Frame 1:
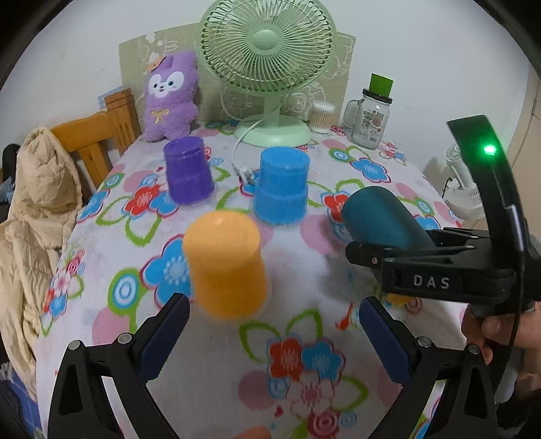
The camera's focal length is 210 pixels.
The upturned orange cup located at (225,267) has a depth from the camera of 12.2 centimeters.
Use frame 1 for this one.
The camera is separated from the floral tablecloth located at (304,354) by 15.9 centimeters.
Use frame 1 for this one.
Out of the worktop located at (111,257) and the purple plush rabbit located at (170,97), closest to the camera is the worktop.
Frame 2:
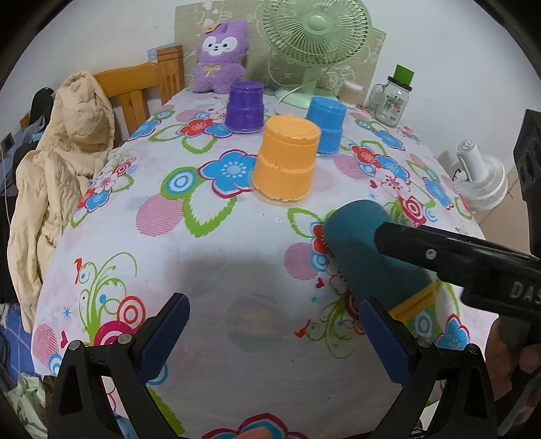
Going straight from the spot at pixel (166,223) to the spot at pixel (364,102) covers 66.4 centimeters.
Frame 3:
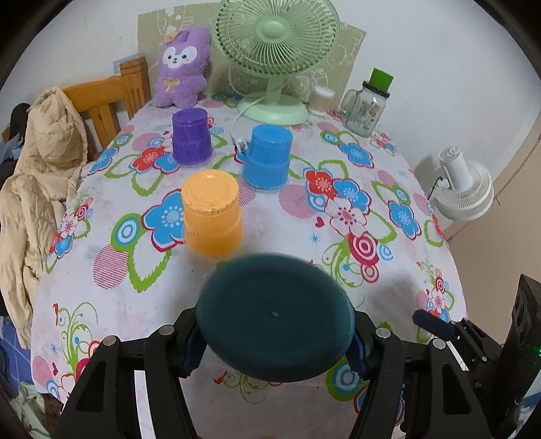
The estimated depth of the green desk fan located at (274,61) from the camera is 26.4 centimeters.
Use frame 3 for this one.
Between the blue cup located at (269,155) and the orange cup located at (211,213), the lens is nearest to the orange cup.
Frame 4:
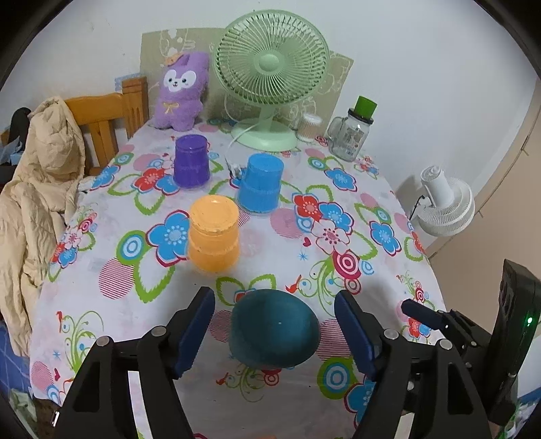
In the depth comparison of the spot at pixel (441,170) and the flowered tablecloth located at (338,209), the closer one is the flowered tablecloth located at (338,209).
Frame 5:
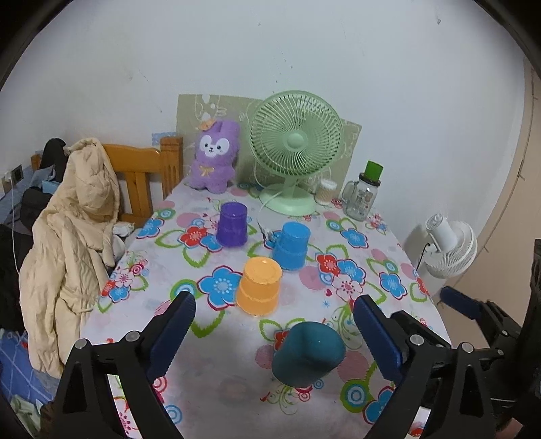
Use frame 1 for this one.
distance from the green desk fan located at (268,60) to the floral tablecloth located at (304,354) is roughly 36.9 centimeters
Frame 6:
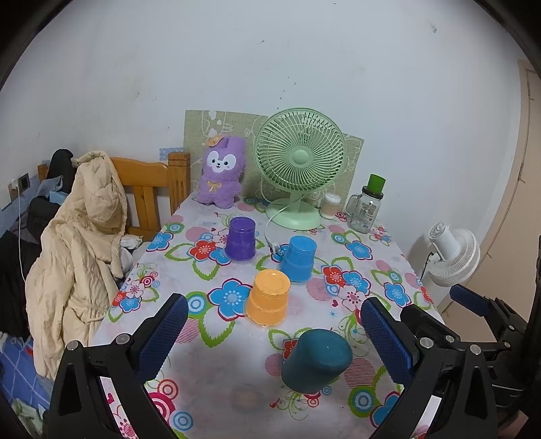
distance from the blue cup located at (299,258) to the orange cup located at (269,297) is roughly 12.3 centimeters
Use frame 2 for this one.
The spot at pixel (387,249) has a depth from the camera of 10.3 centimeters.
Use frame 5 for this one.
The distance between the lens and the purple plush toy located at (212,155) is 54.0 centimeters.
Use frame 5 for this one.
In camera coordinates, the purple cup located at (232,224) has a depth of 39.3 centimeters.
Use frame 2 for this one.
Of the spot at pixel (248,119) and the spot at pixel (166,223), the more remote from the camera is the spot at pixel (248,119).
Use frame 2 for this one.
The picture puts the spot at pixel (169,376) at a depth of 11.6 centimeters.
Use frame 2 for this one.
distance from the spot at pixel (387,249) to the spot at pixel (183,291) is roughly 15.3 centimeters
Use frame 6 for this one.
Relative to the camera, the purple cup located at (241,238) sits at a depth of 40.9 centimeters.
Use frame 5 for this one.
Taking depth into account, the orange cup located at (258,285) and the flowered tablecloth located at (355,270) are 26.5 centimeters apart.
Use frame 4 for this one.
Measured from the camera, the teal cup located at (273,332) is 11.9 centimeters away.
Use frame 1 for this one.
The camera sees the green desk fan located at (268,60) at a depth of 22.6 centimeters.
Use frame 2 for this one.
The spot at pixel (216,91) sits 42.4 centimeters from the camera.
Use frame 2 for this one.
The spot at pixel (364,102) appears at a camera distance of 51.9 centimeters.
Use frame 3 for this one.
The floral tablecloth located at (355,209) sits 30.5 centimeters from the camera.
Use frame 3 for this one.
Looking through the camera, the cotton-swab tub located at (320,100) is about 43.5 centimeters away.
